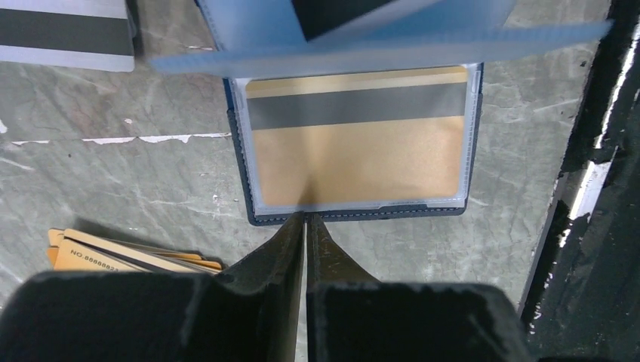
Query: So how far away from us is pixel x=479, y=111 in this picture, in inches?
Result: 5.1
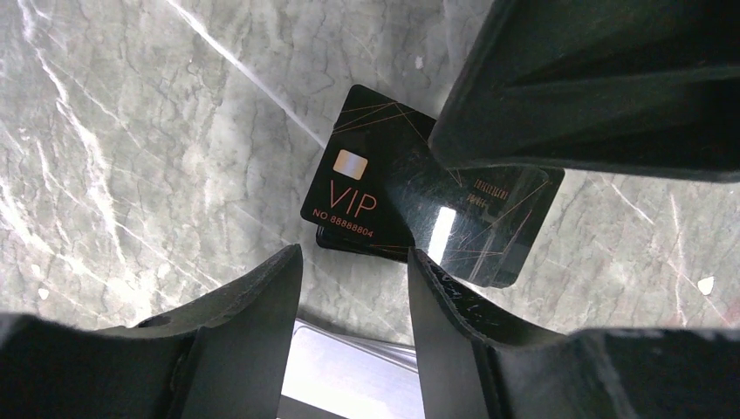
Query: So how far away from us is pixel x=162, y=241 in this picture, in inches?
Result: 6.0
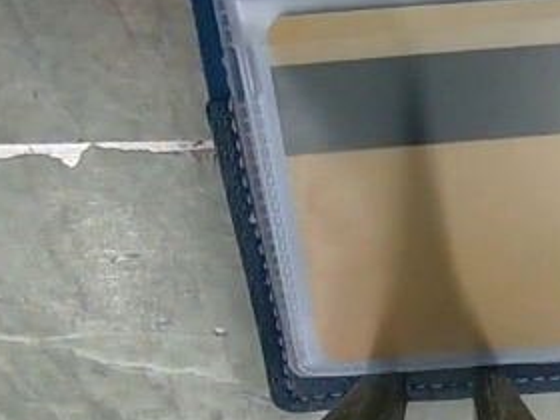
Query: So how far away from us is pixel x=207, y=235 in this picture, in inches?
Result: 5.7
